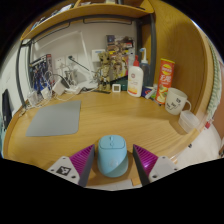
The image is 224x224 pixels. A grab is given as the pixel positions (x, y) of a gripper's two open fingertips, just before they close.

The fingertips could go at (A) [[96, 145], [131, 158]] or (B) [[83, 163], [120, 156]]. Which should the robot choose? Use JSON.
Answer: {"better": "A", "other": "finger_hits_object"}

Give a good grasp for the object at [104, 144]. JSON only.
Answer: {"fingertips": [[93, 155], [131, 154]]}

